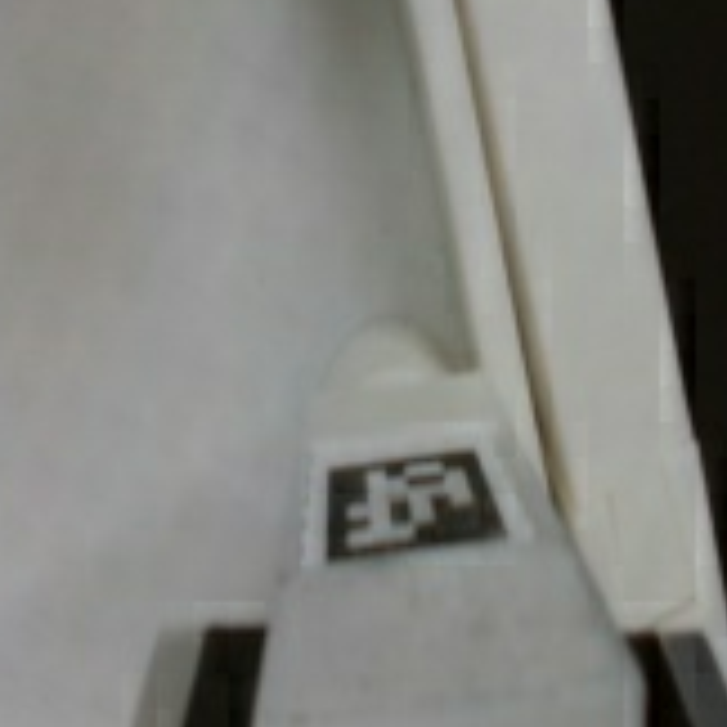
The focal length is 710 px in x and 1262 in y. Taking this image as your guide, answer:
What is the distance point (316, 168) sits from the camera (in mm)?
139

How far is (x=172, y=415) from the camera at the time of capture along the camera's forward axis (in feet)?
0.478

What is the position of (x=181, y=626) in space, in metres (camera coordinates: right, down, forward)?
(-0.038, 0.031, 0.151)

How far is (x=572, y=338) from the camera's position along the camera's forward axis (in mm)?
116

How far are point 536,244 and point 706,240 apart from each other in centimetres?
5.1

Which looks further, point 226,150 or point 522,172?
point 226,150

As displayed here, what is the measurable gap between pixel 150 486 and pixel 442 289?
6.4 centimetres

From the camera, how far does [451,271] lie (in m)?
0.136

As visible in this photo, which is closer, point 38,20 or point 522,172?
point 522,172

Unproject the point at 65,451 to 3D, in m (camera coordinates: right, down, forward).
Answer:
(-0.061, 0.010, 0.147)

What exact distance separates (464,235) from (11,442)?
0.314 feet

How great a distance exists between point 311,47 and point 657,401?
0.073 metres

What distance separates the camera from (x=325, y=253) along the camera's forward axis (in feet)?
0.463

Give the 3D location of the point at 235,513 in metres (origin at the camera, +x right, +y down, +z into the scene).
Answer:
(-0.026, 0.017, 0.148)

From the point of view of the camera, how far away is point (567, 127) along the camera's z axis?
0.365 feet

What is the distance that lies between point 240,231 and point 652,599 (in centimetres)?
8.5

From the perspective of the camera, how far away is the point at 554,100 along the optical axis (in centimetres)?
11.1

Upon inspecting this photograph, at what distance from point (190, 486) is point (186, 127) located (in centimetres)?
4.1

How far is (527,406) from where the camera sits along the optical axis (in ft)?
0.385

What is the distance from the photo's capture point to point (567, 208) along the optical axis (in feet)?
0.371

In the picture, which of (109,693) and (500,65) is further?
(109,693)
